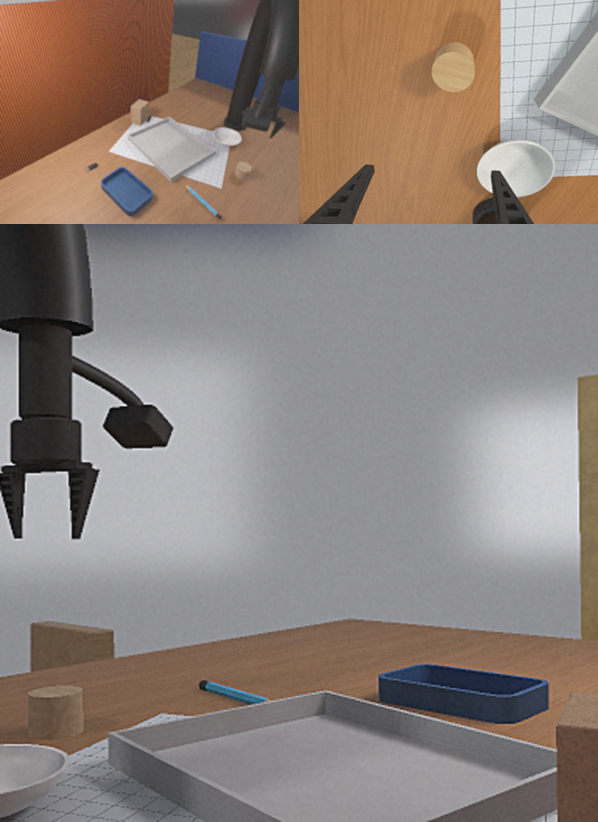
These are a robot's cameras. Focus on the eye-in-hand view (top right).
Lining up with the cylinder — what's the left/right and up/down move for the gripper?
right 7 mm, up 10 mm
Is the bowl on the left or right of the gripper as seen in the photo?
right
Depth of the cylinder from the viewer?
239 mm
How far does the hand need to go straight ahead to be even with the bowl?
160 mm
